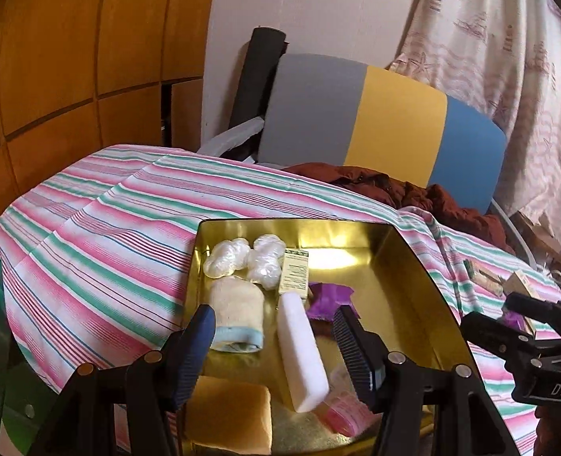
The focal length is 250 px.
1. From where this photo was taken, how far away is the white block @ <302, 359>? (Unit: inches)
6.4 inches
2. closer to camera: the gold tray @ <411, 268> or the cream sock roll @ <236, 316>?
the cream sock roll
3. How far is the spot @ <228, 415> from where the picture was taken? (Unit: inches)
5.3 inches
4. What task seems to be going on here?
Sorting small items into a container
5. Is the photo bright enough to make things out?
Yes, the scene is well lit and mostly clear.
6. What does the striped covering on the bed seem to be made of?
Woven fabric
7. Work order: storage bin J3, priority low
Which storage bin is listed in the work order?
J3
